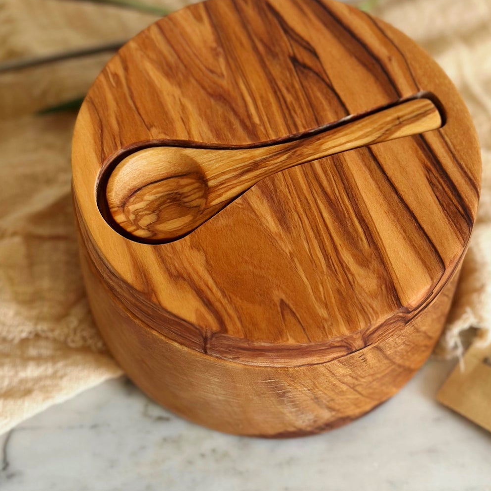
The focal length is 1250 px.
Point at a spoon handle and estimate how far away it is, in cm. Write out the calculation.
Position in the image: (348, 135)
Endpoints: (213, 173), (438, 108)
Apparent span = √((438 − 213)² + (173 − 108)²) = 234 px
True span ≈ 5.9 cm
Distance from the camera = focal length × true span ÷ apparent span = 1250 × 5.9 ÷ 234 = 31.5 cm
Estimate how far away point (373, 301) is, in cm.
28.8
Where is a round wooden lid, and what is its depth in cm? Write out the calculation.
Position in the image: (298, 215)
Endpoints: (118, 52), (433, 296)
Apparent span = √((433 − 118)² + (296 − 52)²) = 398 px
True span ≈ 9.7 cm
Distance from the camera = focal length × true span ÷ apparent span = 1250 × 9.7 ÷ 398 = 30.5 cm
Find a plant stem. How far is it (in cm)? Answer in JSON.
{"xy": [44, 59], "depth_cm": 38.8}
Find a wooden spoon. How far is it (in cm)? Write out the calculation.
Position in the image: (232, 170)
Endpoints: (102, 208), (438, 107)
Apparent span = √((438 − 102)² + (208 − 107)²) = 351 px
True span ≈ 8.7 cm
Distance from the camera = focal length × true span ÷ apparent span = 1250 × 8.7 ÷ 351 = 31.0 cm
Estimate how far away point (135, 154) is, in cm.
30.9
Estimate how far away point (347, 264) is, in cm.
29.3
